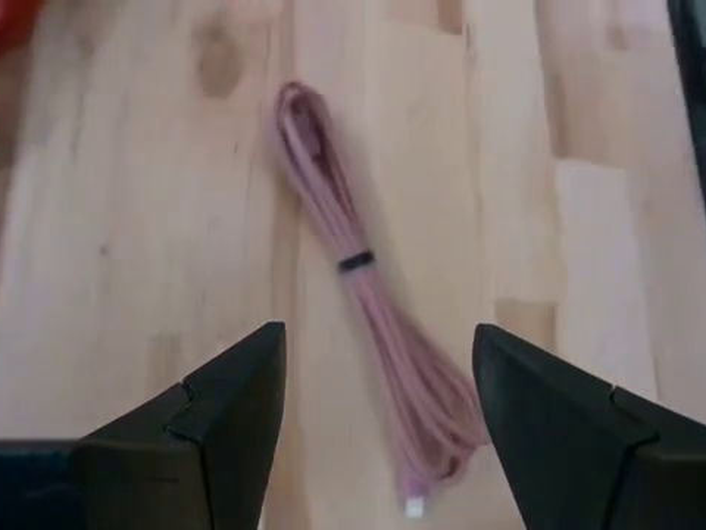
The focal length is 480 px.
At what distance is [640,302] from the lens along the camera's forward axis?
22.8cm

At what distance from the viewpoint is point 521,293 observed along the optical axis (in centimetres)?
20.8

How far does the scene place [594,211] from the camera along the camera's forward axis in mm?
232

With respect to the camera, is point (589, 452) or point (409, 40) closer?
point (589, 452)

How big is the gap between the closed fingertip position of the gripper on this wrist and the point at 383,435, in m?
0.079

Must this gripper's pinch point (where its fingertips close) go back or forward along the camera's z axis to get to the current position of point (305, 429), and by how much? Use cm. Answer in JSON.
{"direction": "forward", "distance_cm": 5.7}

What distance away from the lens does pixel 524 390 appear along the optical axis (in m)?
0.082

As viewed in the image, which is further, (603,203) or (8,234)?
(603,203)

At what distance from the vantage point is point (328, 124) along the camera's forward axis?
18.4 cm

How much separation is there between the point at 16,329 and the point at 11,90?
0.083 m

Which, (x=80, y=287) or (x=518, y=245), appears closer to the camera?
(x=80, y=287)

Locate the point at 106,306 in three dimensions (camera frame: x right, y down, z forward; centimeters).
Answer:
(-8.2, 1.4, 15.5)

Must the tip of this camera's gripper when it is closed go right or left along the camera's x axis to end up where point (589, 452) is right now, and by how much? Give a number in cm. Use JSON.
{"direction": "right", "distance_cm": 2.6}

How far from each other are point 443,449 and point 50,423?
0.133m

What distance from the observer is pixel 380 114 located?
0.205 meters

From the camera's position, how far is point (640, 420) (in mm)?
64

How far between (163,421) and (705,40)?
13.95 inches

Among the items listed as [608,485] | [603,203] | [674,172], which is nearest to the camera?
[608,485]

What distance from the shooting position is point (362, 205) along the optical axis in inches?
7.61

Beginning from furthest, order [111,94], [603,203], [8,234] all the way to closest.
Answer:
[603,203] → [111,94] → [8,234]

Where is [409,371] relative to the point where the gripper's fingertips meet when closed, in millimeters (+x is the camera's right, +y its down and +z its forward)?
(15, 20, 71)

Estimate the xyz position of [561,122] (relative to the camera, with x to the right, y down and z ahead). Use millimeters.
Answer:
(102, -70, 238)

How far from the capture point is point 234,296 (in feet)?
0.555

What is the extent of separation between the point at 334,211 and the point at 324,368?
5.9 centimetres

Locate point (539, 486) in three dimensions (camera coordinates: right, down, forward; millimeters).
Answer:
(30, 36, 78)

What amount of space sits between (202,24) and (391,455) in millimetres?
183
